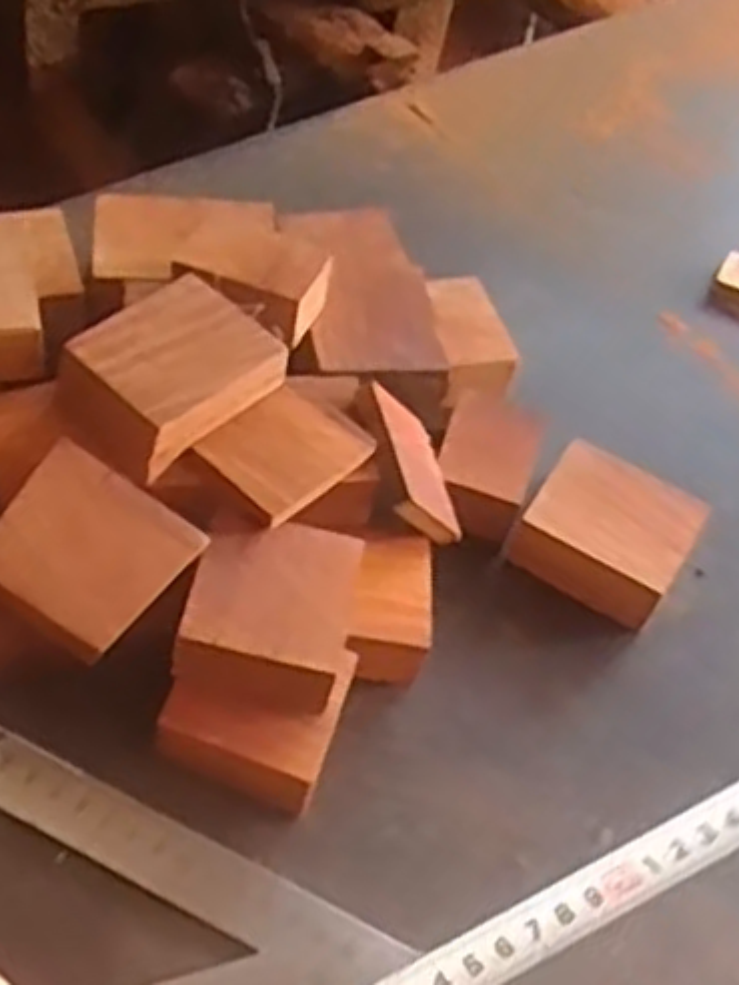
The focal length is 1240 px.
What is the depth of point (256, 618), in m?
0.42
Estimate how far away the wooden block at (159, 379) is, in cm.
46.3
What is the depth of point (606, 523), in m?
0.49
